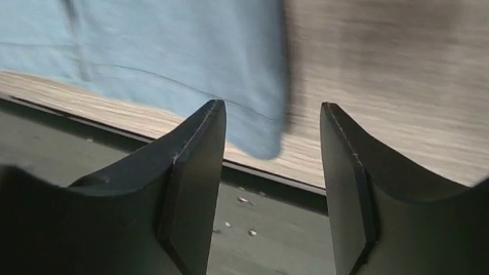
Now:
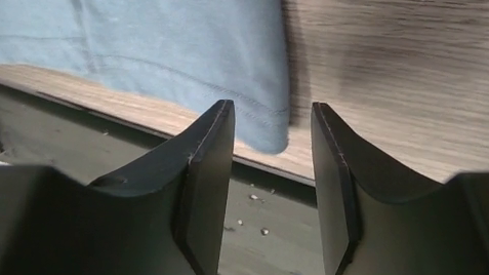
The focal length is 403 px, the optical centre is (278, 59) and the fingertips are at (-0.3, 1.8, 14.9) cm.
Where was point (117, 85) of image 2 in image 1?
[109, 93]
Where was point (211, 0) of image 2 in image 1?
[213, 15]
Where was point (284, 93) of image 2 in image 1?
[281, 103]
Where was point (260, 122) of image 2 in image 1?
[257, 130]
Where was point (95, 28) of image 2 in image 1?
[91, 38]
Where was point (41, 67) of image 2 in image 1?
[25, 74]
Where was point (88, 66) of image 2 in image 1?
[79, 74]
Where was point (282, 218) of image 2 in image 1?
[270, 219]
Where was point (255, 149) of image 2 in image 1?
[251, 155]
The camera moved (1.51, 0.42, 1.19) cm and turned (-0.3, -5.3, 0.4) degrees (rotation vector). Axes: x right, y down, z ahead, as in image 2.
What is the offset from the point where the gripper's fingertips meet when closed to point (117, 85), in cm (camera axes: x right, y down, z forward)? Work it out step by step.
In image 1: (109, 93)
Lens distortion: small
With the camera's turn undone = (109, 93) rotated by (0.3, 5.3, -0.4) degrees = (152, 91)
Disparity in x = 152 - 117 = 35 px
Pixels from centre = 152 - 278 = -126 px
Depth = (focal length * move right - pixels from centre * move ahead) / disparity = (403 * 1.51 - (-126) * 1.19) / 35 = (608.53 - (-149.94)) / 35 = 758.47 / 35 = 21.7 cm
Right of the camera = (x - centre x) * depth / focal length = (117 - 278) * 21.7 / 403 = -8.7 cm
Down from the camera = (y - centre y) * depth / focal length = (85 - 59) * 21.7 / 403 = 1.4 cm
Offset = (right, down, depth) - fingertips = (-8.7, 1.4, 21.7) - (-0.3, 1.8, 14.9) = (-8.4, -0.4, 6.8) cm
Would the fingertips close on that exact spot? no
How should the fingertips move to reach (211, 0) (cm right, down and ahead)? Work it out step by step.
In image 1: (213, 15)
Lens distortion: small
With the camera's turn undone = (213, 15) rotated by (0.3, 5.3, -0.4) degrees = (250, 14)
Disparity in x = 250 - 211 = 39 px
Pixels from centre = 250 - 278 = -28 px
Depth = (focal length * move right - pixels from centre * move ahead) / disparity = (403 * 1.51 - (-28) * 1.19) / 39 = (608.53 - (-33.32)) / 39 = 641.85 / 39 = 16.5 cm
Right of the camera = (x - centre x) * depth / focal length = (211 - 278) * 16.5 / 403 = -2.7 cm
Down from the camera = (y - centre y) * depth / focal length = (0 - 59) * 16.5 / 403 = -2.4 cm
Offset = (right, down, depth) - fingertips = (-2.7, -2.4, 16.5) - (-0.3, 1.8, 14.9) = (-2.4, -4.2, 1.6) cm
Would the fingertips close on that exact spot? no
